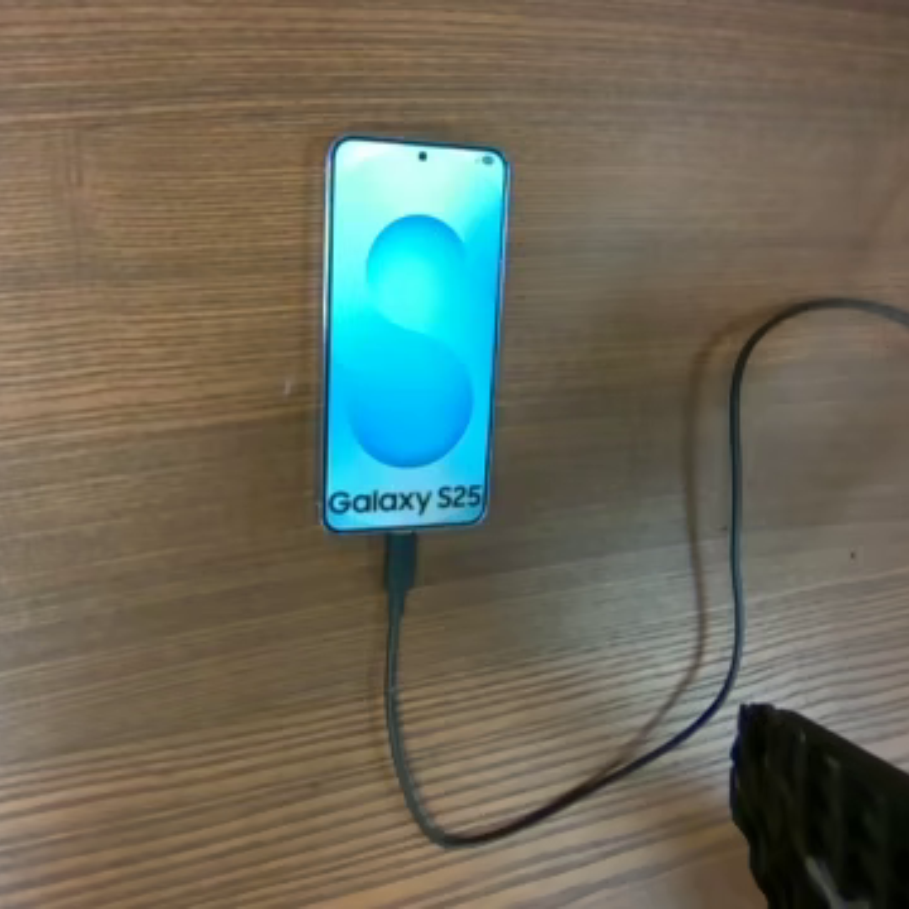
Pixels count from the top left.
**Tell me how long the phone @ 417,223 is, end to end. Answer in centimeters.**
14.4 cm

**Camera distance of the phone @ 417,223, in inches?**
11.8 in

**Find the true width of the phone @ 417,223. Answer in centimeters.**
6.9 cm

